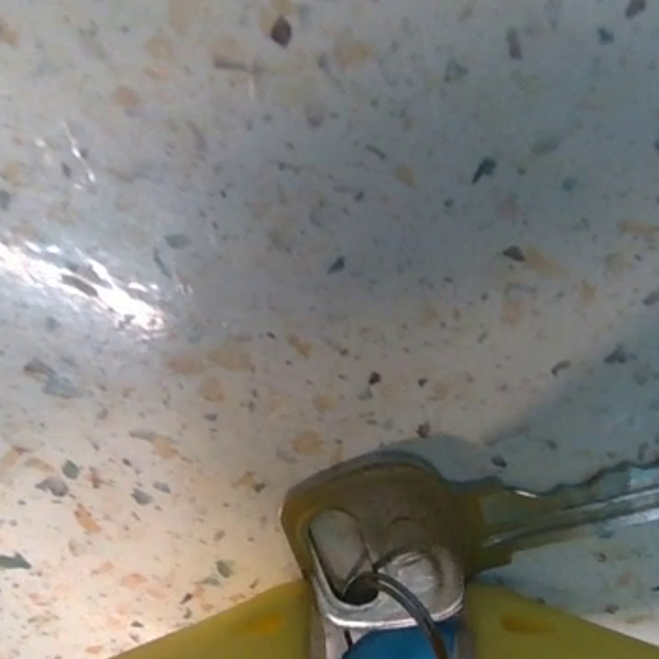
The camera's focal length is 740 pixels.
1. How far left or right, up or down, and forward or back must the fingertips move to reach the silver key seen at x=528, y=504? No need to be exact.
Relative to the gripper's fingertips, the silver key seen at x=528, y=504 is positioned 2 centimeters to the right, 2 centimeters up and 0 centimeters forward.
